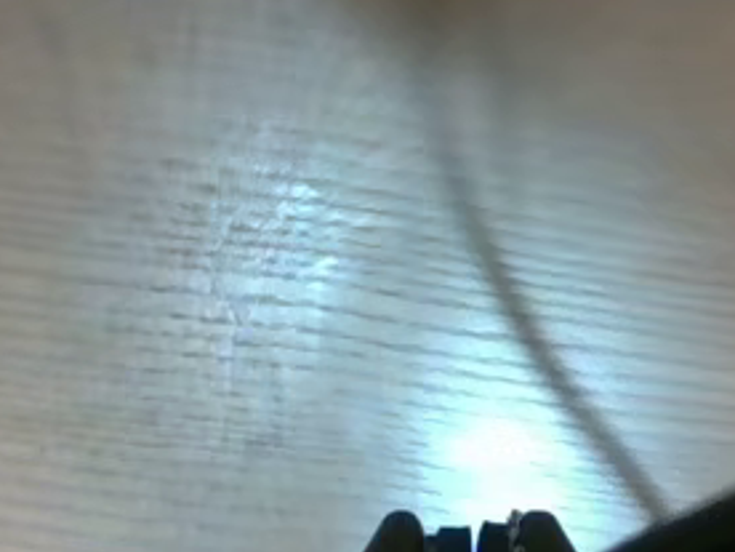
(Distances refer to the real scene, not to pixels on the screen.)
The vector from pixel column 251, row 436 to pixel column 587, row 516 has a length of 7.8 cm.
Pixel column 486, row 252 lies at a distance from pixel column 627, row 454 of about 5.9 cm.
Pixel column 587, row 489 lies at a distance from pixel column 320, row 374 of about 6.6 cm.
